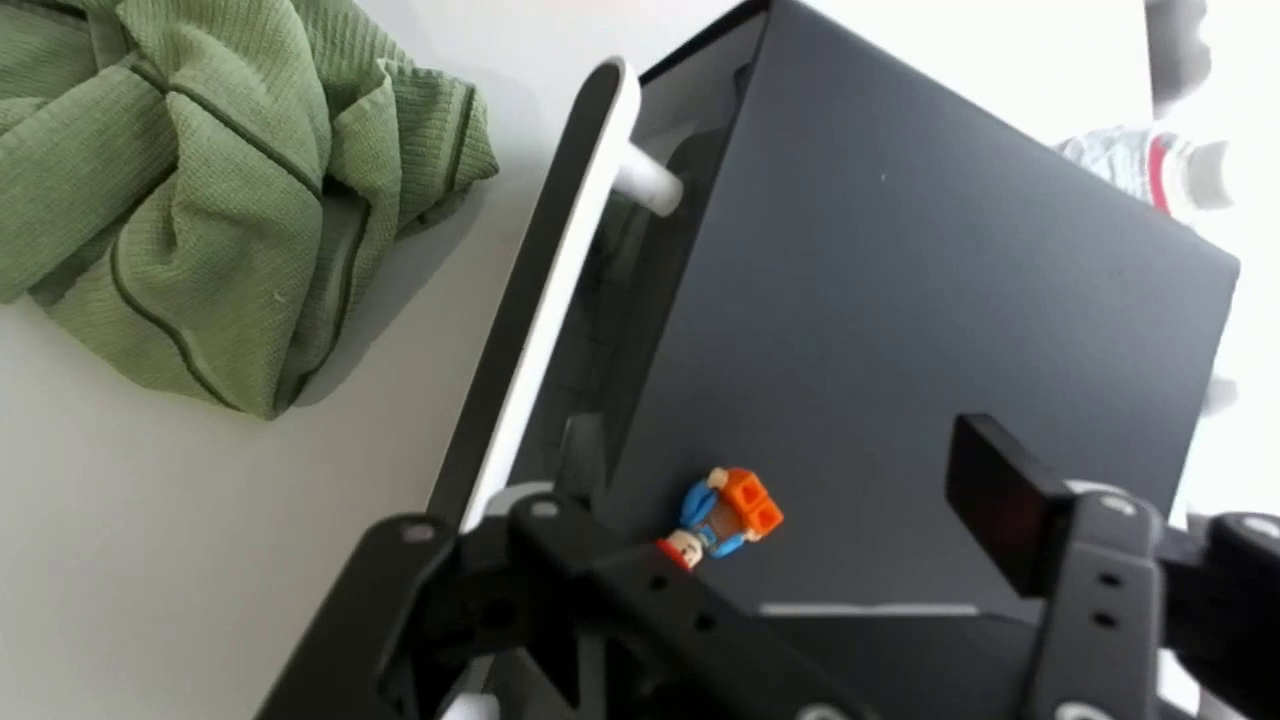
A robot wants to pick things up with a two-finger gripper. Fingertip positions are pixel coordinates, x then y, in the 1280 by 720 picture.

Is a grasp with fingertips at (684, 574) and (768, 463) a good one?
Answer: Yes

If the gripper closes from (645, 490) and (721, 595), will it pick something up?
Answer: No

